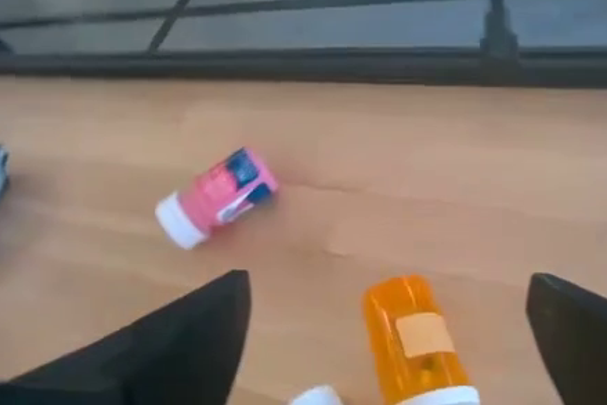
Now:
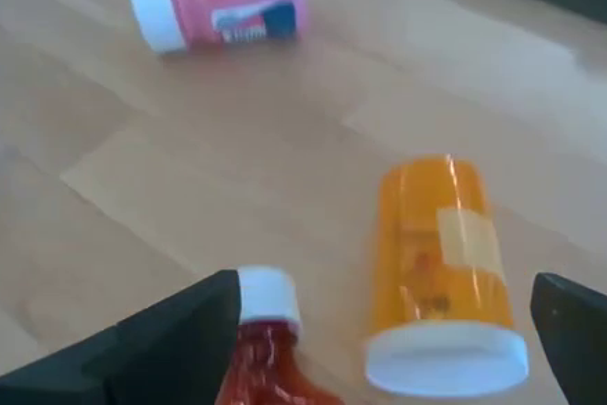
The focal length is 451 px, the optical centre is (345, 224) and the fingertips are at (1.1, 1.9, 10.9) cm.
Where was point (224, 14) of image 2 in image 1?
[224, 211]
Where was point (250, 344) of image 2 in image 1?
out of view
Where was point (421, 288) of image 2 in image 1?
[407, 373]
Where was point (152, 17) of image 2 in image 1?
[178, 229]
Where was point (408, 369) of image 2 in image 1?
out of view
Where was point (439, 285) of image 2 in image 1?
[417, 369]
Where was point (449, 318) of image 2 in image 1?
[428, 389]
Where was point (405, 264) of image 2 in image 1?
[394, 360]
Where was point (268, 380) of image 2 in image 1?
out of view
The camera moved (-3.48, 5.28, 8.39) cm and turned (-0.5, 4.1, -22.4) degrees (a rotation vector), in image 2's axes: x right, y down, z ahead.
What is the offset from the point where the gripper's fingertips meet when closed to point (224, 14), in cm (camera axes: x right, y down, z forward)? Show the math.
In image 1: (224, 211)
Lens distortion: small
Corrected for the turn = (224, 211) rotated by (0.5, -4.1, 22.4) degrees = (205, 154)
Shift in y = 154 - 14 = 140 px
Pixels from centre = 154 - 224 = -70 px
Depth = (focal length · move down - pixels from centre · move ahead) / shift = (451 · 5.28 - (-70) · 8.39) / 140 = (2381.28 - (-587.3)) / 140 = 2968.58 / 140 = 21.2 cm
Right of the camera = (x - centre x) · depth / focal length = (224 - 345) · 21.2 / 451 = -5.7 cm
Down from the camera = (y - centre y) · depth / focal length = (14 - 224) · 21.2 / 451 = -9.9 cm
Offset = (right, down, depth) - fingertips = (-5.7, -9.9, 21.2) - (1.1, 1.9, 10.9) = (-6.8, -11.8, 10.3) cm
Between the fingers? no
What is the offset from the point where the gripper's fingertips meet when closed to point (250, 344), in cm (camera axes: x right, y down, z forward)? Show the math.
In image 1: out of view, so can't triangulate
Depth ≈ 13.9 cm
Right of the camera = (x - centre x) · depth / focal length = (250 - 345) · 13.9 / 451 = -2.9 cm
Down from the camera = (y - centre y) · depth / focal length = (344 - 224) · 13.9 / 451 = 3.7 cm
Offset = (right, down, depth) - fingertips = (-2.9, 3.7, 13.9) - (1.1, 1.9, 10.9) = (-4.0, 1.8, 3.0) cm
Between the fingers? no
